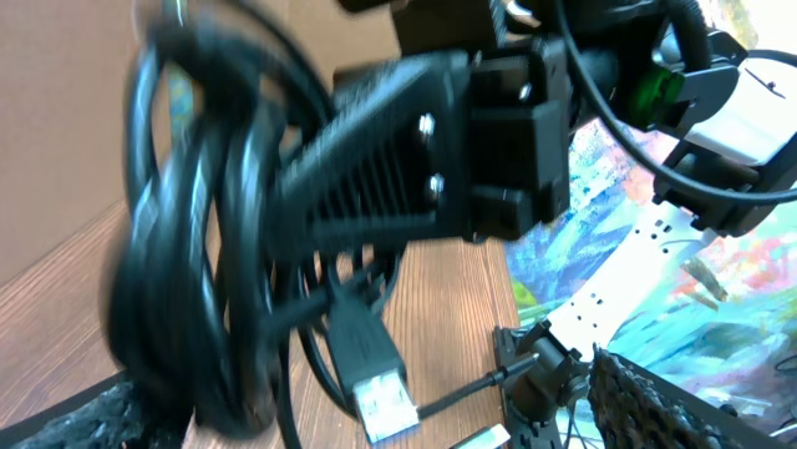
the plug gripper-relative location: 0.8 cm left, then 0.0 cm up, then 0.5 cm forward
